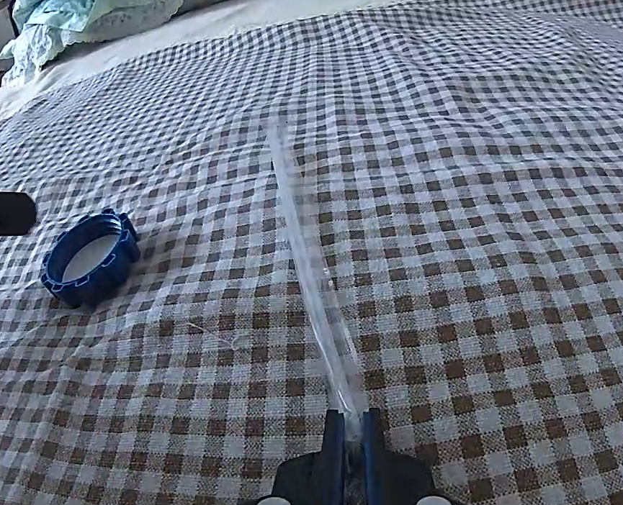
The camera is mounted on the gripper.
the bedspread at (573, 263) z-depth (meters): 0.145
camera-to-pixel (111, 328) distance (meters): 0.164
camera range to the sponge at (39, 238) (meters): Not visible.
